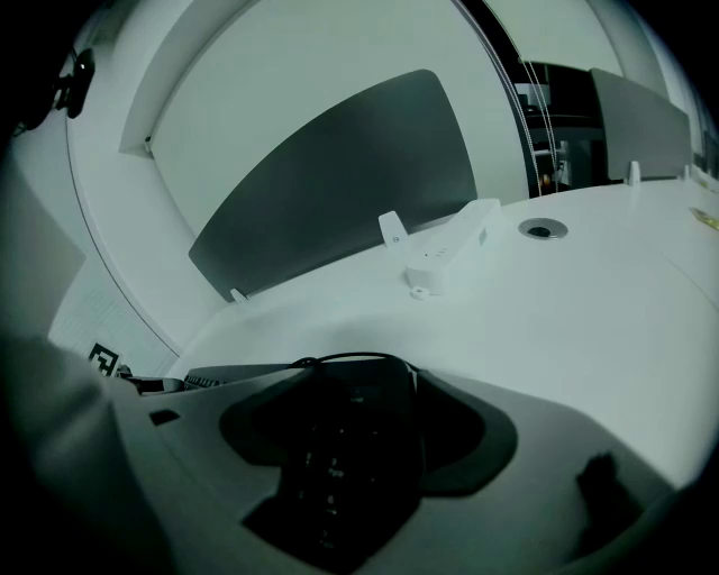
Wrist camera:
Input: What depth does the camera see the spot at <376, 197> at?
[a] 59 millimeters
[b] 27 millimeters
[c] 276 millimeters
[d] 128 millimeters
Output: c
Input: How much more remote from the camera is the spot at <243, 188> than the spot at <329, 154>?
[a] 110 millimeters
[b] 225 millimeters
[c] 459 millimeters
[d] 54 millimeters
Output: d
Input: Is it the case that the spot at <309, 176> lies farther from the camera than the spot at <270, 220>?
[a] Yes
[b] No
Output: b
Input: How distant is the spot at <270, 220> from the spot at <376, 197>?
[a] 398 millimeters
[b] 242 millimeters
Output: b
